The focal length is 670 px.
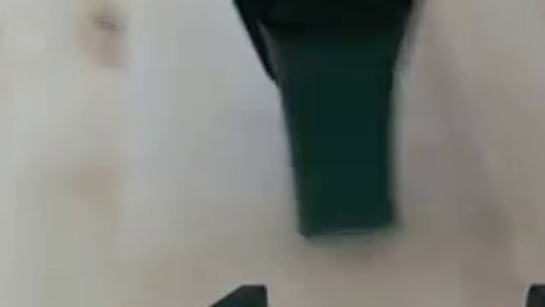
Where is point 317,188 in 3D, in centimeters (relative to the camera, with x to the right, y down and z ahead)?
(1.3, 1.0, 18.8)

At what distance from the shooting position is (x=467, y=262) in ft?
0.67

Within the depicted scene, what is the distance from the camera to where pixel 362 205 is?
0.20 meters

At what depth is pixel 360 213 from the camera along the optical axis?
7.79 inches

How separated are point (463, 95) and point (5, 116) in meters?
0.17

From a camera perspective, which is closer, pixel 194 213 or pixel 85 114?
pixel 194 213

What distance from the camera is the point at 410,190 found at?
223 mm

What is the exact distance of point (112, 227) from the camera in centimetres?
22.1

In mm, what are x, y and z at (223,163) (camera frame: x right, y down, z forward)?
(-16, 4, 234)

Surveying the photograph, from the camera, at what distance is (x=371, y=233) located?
0.691 feet

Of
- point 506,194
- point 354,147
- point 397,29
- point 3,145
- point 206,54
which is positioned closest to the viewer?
point 397,29

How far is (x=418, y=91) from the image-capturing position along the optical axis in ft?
0.82

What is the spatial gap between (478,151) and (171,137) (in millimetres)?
109

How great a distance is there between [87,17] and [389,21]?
0.17 m

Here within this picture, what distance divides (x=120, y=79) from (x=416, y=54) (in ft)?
0.37

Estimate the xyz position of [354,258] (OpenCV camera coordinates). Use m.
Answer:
(0.026, 0.033, 0.208)

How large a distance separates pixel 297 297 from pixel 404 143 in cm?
7.1

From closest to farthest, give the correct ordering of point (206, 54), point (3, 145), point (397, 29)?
1. point (397, 29)
2. point (3, 145)
3. point (206, 54)

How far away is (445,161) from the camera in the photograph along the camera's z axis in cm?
22.9

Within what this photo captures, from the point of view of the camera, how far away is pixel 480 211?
21.6 cm

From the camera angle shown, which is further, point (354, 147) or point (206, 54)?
point (206, 54)

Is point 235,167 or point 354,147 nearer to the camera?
point 354,147

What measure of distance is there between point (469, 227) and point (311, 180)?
6.2 centimetres
